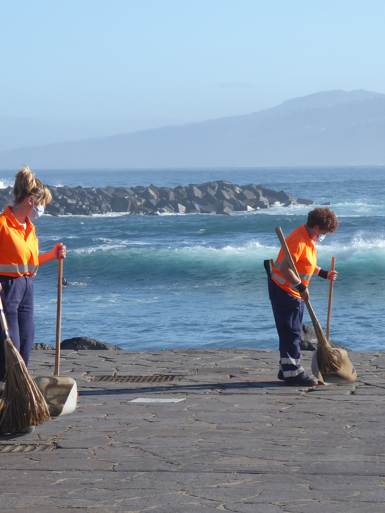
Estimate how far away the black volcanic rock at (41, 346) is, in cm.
1935.9
